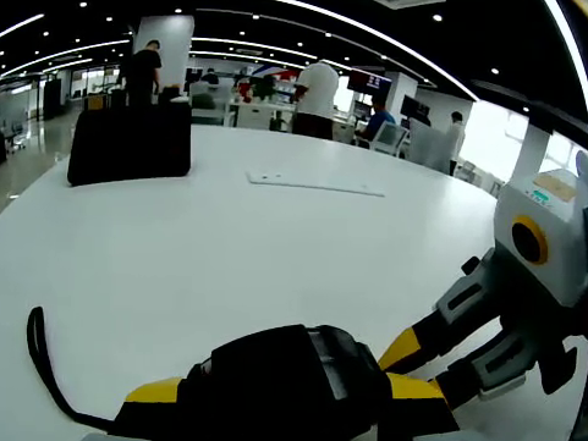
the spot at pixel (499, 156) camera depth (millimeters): 4158
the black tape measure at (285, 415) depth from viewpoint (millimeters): 61
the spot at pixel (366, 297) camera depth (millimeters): 230
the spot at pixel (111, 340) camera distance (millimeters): 135
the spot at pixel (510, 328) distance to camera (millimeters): 112
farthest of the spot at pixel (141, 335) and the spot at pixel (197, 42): spot at pixel (197, 42)
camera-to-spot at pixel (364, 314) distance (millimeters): 211
